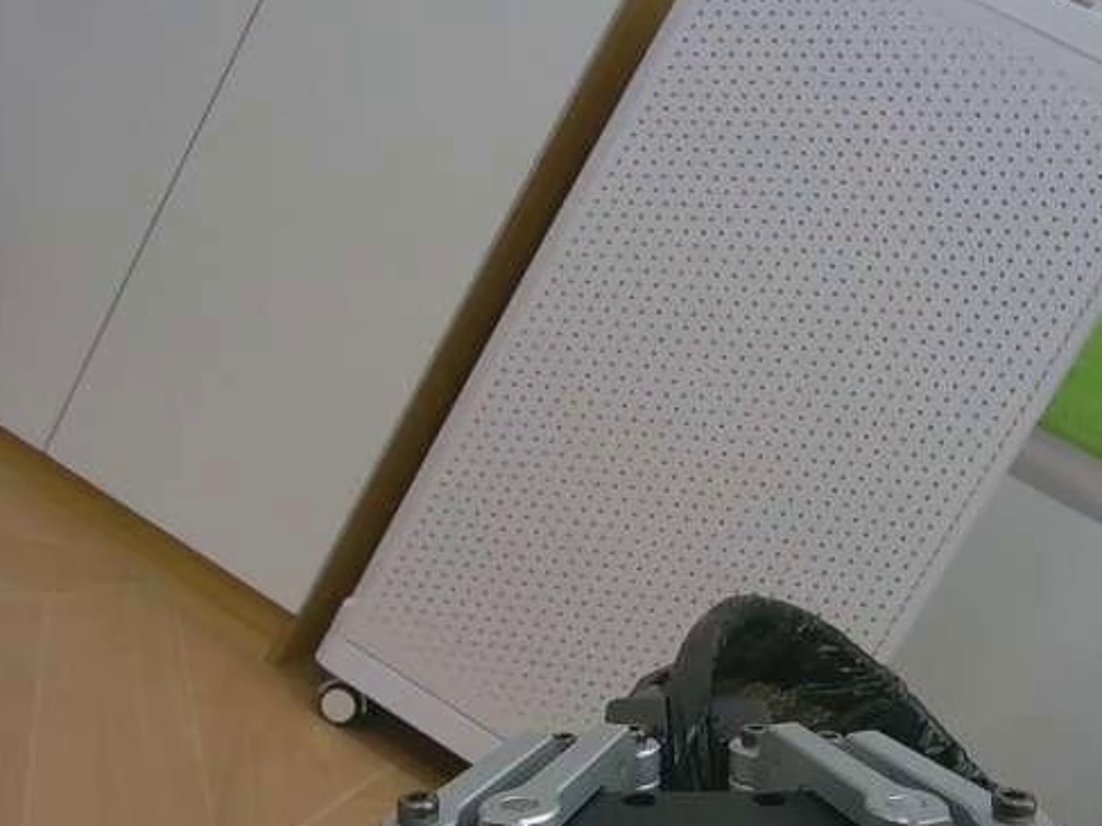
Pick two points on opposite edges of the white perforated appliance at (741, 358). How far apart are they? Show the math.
Actual size ≈ 54.1 cm
Edges: (542, 247), (986, 495)
Size in the image = √((986 - 542)² + (495 - 247)²) = 509 px
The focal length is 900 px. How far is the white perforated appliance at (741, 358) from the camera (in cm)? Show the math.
Distance = focal length × actual size / size in the image = 900 × 54.1 / 509 = 95.7 cm
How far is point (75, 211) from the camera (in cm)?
110.9
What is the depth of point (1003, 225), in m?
0.899
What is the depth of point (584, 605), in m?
0.979
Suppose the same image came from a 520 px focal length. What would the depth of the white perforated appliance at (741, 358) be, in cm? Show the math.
Distance = focal length × actual size / size in the image = 520 × 54.1 / 509 = 55.3 cm
